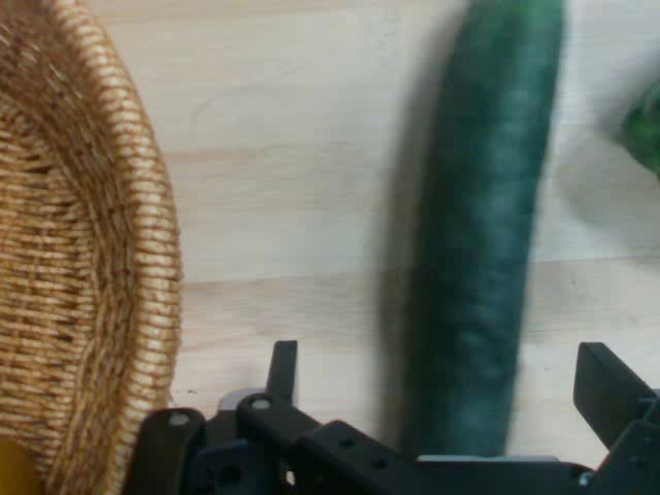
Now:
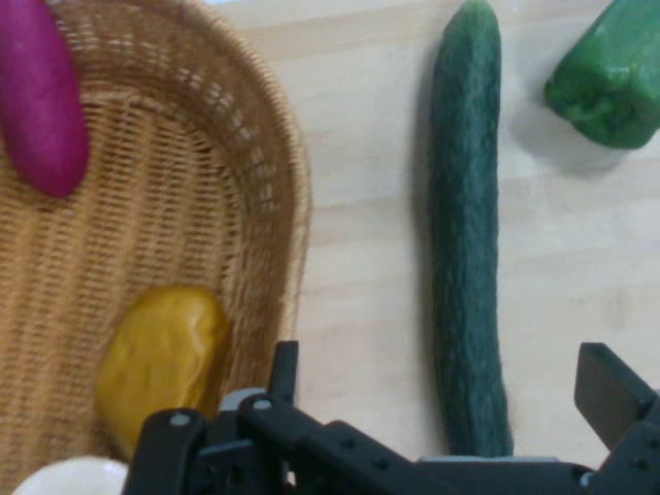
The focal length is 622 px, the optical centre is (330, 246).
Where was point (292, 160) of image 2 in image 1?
[140, 258]
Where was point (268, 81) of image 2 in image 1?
[105, 88]
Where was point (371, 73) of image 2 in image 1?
[337, 59]
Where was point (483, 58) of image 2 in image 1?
[532, 61]
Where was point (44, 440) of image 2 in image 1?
out of view
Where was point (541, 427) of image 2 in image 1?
out of view
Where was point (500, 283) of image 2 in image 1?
[514, 434]
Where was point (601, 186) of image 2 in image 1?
out of view
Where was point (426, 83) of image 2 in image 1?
[426, 84]
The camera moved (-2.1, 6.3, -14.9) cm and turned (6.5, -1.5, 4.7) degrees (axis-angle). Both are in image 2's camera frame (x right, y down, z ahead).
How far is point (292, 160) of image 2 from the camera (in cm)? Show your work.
Match in image 1: (140, 258)
Lens distortion: small
Corrected for the turn = (140, 258) rotated by (-6.5, 1.5, -4.7) degrees = (160, 344)
Shift in y = 344 - 160 = 184 px
Pixels from centre = 344 - 246 = 98 px
Depth = (focal length * move down - pixels from centre * move ahead) / shift = (622 * 6.3 - 98 * (-14.9)) / 184 = (3918.6 - (-1460.2)) / 184 = 5378.8 / 184 = 29.2 cm
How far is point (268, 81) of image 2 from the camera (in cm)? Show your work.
Match in image 1: (105, 88)
Lens distortion: small
Corrected for the turn = (105, 88) rotated by (-6.5, 1.5, -4.7) degrees = (119, 180)
Shift in x = 119 - 268 = -149 px
Pixels from centre = 119 - 330 = -211 px
Depth = (focal length * move right - pixels from centre * move ahead) / shift = (622 * (-2.1) - (-211) * (-14.9)) / (-149) = (-1306.2 - 3143.9) / (-149) = -4450.1 / (-149) = 29.9 cm
